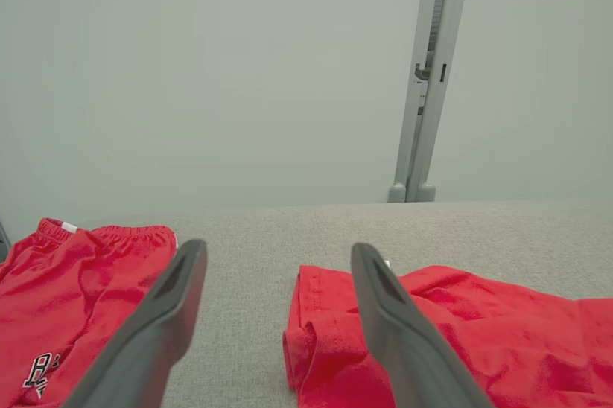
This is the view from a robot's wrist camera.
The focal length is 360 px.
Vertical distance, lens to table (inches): 8.7
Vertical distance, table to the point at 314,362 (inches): 1.5
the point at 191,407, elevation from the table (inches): 0.0
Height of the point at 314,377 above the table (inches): 1.0
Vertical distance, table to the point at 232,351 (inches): 0.0
